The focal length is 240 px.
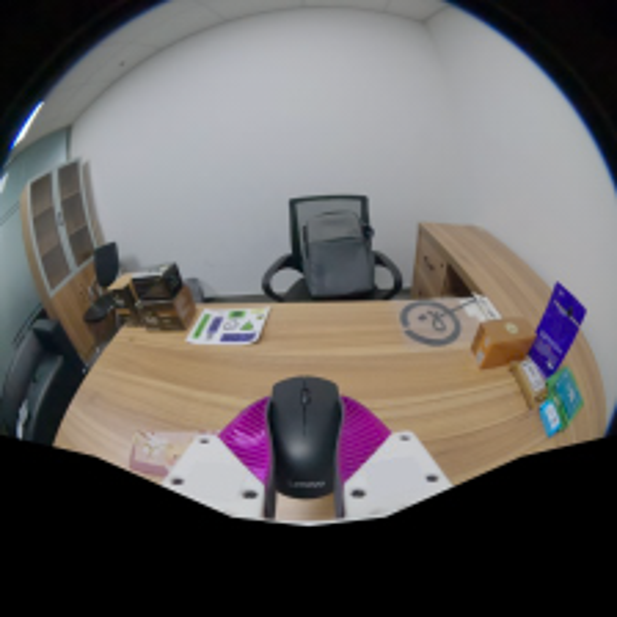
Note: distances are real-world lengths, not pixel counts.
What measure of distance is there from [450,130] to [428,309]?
143.2 cm

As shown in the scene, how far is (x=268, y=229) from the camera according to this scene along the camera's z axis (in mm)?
1641

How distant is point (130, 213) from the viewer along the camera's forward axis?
156.1 centimetres

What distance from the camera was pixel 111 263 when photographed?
1.547 meters

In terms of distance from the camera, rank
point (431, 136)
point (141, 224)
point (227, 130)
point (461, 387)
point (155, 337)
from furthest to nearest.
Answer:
point (141, 224), point (227, 130), point (431, 136), point (155, 337), point (461, 387)

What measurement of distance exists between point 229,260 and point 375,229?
1119 millimetres

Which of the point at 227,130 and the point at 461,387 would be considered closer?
the point at 461,387

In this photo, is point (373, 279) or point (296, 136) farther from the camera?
point (296, 136)

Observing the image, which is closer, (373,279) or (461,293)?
(461,293)

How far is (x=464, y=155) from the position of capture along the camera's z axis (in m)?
1.126

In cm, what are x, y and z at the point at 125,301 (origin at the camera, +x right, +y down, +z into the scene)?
(-53.7, -1.7, 55.1)

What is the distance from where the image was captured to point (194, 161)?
4.396 feet

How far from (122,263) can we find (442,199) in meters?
2.877

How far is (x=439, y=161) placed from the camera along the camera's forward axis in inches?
47.25

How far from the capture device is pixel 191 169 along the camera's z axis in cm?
137.8

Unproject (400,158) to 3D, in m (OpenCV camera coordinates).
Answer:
(0.589, -0.956, 1.246)

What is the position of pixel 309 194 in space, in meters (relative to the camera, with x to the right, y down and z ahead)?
(0.007, -0.746, 1.468)

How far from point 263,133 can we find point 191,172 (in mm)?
597

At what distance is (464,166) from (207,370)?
1.836 m

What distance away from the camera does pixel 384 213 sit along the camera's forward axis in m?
1.485

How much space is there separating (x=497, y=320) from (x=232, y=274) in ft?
5.961

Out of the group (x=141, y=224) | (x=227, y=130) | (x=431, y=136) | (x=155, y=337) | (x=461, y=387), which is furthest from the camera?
(x=141, y=224)

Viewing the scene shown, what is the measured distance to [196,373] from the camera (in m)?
0.463
